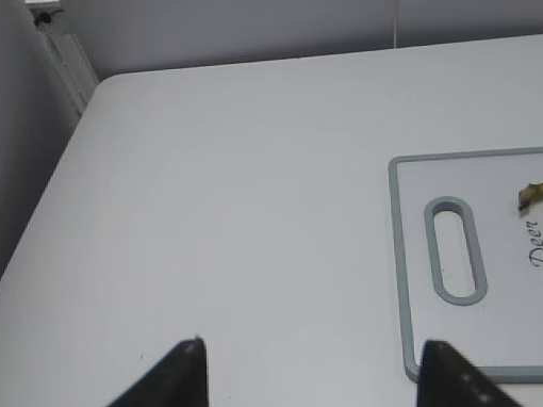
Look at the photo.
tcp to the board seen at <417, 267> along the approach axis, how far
292 mm
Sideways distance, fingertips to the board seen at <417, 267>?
right by 91 mm
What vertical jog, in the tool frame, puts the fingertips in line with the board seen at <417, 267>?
down by 98 mm
